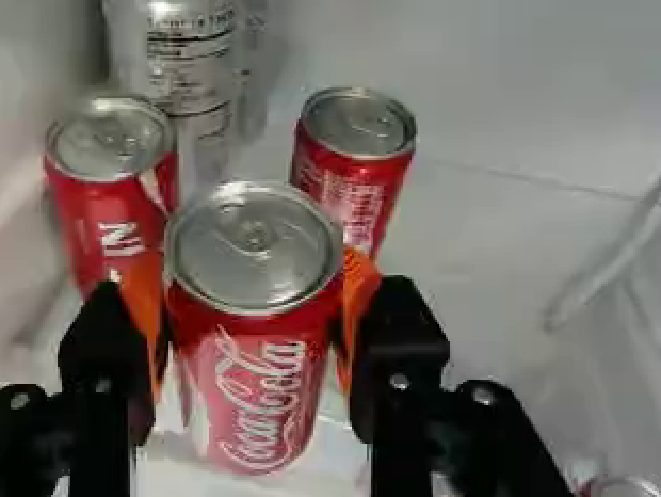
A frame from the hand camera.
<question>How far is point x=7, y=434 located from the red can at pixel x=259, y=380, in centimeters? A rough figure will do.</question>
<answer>approx. 6cm</answer>
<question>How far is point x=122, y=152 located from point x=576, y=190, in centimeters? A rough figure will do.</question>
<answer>approx. 35cm</answer>
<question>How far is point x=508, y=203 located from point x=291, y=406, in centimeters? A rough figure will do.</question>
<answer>approx. 33cm</answer>
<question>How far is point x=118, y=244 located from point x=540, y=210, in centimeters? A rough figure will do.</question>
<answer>approx. 34cm</answer>
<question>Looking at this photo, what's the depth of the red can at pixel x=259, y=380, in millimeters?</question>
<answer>approx. 142mm</answer>
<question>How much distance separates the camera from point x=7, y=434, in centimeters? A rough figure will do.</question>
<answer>approx. 11cm</answer>
